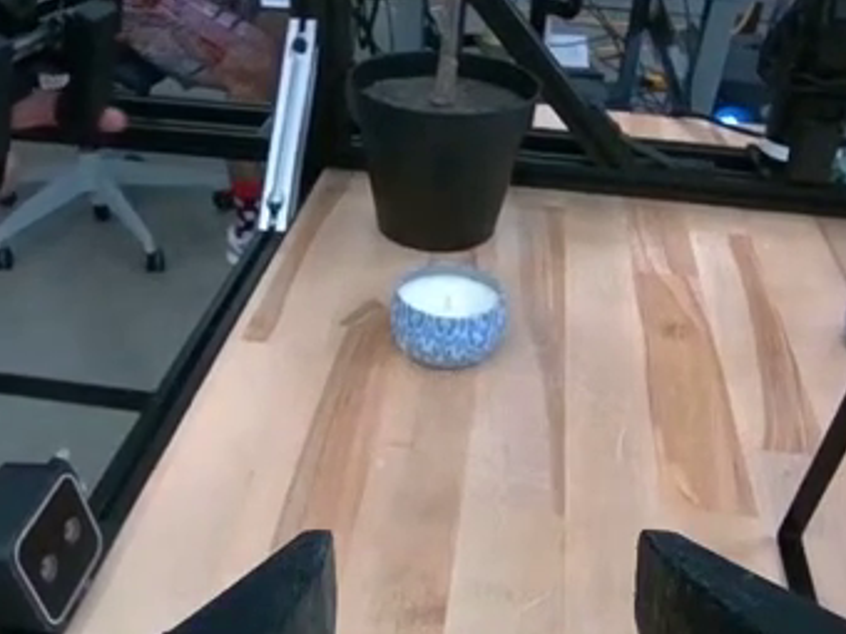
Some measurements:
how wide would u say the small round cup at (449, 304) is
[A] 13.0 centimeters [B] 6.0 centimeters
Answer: B
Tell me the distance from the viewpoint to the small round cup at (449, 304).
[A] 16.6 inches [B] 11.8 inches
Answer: A
